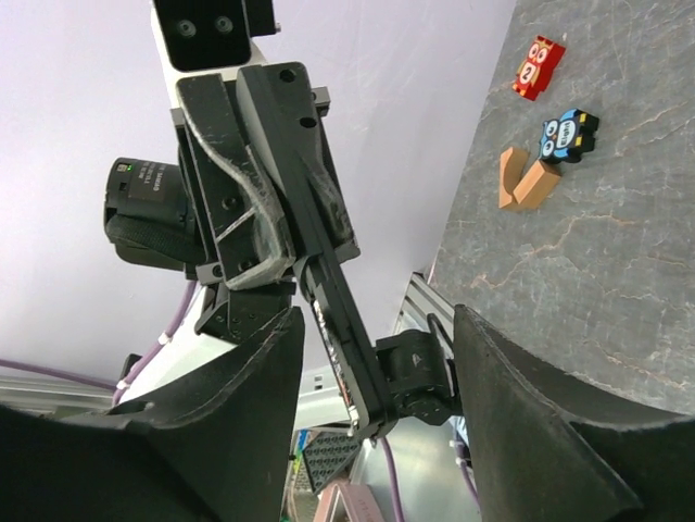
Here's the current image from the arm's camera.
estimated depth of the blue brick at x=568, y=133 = 480 millimetres
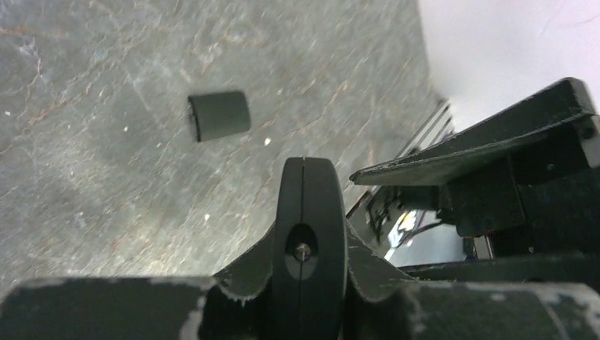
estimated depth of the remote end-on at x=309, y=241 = 59 millimetres
